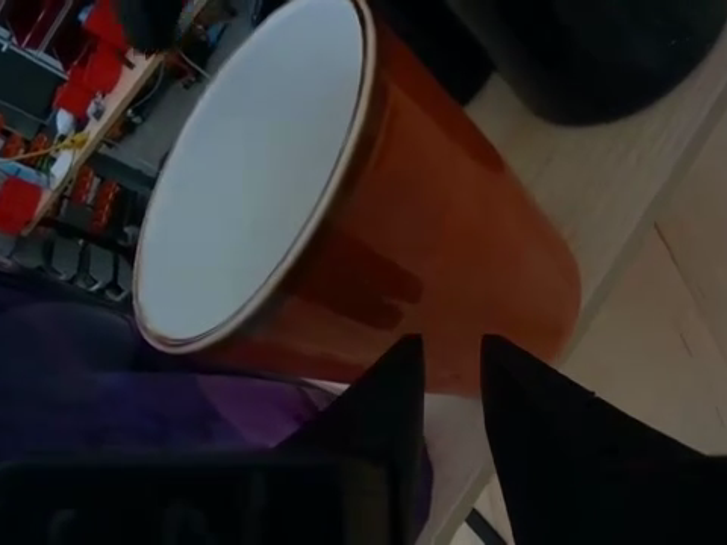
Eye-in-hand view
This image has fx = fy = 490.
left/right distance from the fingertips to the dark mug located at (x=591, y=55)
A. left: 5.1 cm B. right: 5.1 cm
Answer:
B.
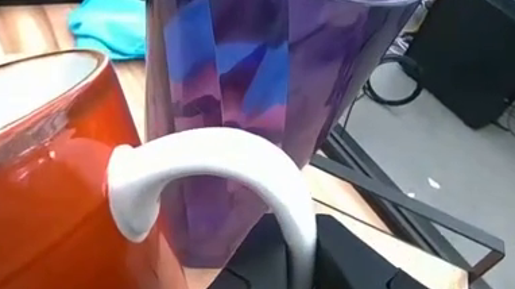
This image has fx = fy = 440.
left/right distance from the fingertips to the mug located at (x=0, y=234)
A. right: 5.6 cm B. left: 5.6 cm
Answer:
B.
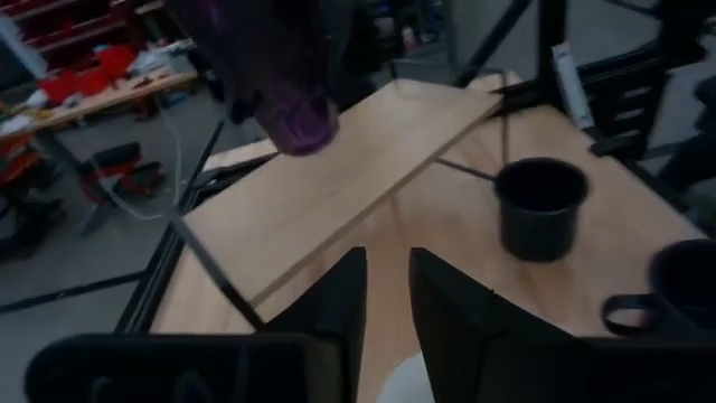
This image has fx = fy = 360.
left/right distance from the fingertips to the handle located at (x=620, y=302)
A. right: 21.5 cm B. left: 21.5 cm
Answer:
A.
